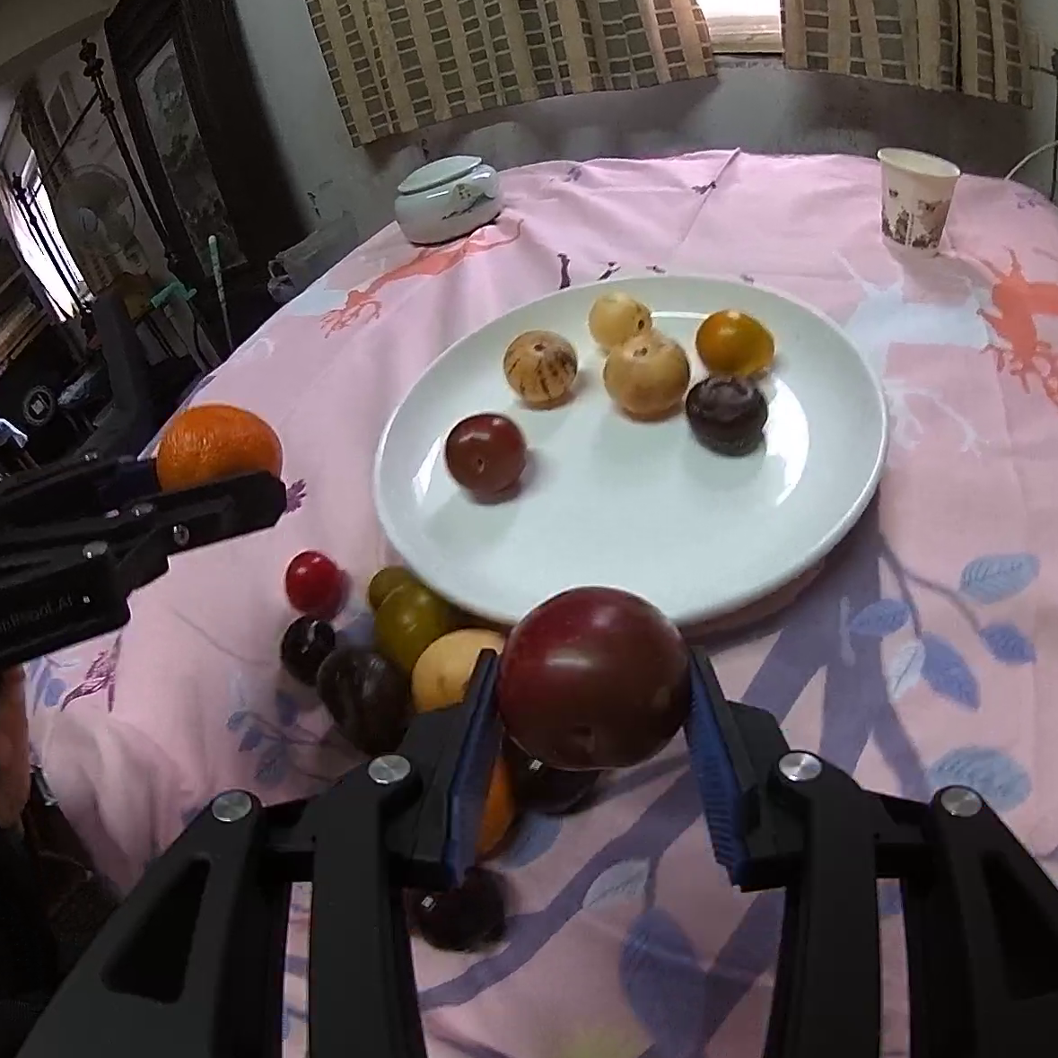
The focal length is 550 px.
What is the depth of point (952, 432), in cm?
24.4
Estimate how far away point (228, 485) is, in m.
0.135
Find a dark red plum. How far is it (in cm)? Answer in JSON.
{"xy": [596, 679], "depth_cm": 10.4}
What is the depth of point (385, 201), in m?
1.298
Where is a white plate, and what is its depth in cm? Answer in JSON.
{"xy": [784, 513], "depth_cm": 23.0}
